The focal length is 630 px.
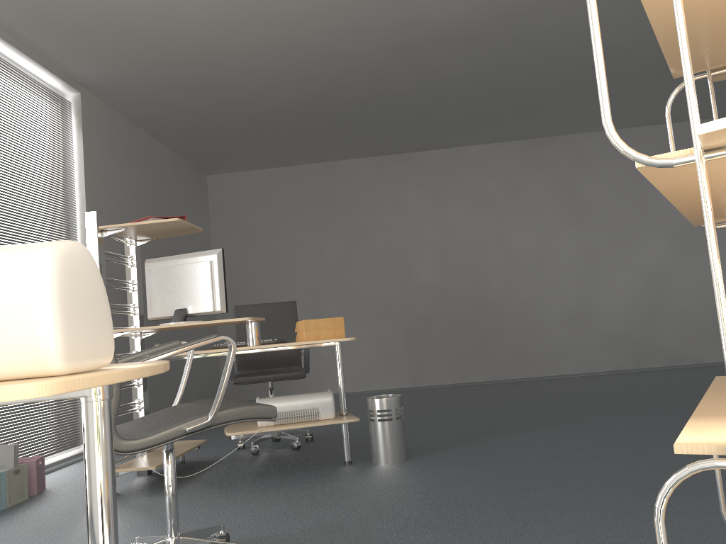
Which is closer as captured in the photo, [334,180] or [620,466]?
[620,466]

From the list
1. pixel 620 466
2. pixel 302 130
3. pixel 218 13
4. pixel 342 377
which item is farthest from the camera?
pixel 302 130

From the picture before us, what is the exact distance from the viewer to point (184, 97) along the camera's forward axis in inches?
222

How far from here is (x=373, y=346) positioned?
7881 mm

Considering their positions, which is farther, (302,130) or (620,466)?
(302,130)

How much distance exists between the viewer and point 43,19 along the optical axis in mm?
4150

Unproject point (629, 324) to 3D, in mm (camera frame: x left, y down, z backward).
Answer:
(-3236, 632, -7622)

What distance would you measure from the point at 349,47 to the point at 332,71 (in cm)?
47

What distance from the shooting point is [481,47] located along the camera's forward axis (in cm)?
515

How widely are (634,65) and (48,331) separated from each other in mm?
6227

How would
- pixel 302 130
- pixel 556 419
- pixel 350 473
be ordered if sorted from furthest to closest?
pixel 302 130 > pixel 556 419 > pixel 350 473

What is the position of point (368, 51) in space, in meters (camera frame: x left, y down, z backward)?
(-0.04, -1.77, -5.05)

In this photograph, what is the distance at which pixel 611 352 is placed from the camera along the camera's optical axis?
25.0ft

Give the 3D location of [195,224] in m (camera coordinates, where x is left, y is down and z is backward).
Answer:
(2.04, -0.58, -7.65)

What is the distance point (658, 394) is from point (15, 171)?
5330 millimetres

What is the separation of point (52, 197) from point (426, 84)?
11.0 ft

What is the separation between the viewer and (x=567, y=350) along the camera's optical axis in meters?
7.66

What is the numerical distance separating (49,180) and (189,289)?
6.37 feet

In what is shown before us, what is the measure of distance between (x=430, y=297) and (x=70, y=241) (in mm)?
7226

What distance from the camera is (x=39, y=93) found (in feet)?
15.5

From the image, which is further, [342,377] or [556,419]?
[556,419]

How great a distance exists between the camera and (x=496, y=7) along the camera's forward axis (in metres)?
4.53

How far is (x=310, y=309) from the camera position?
26.2 feet
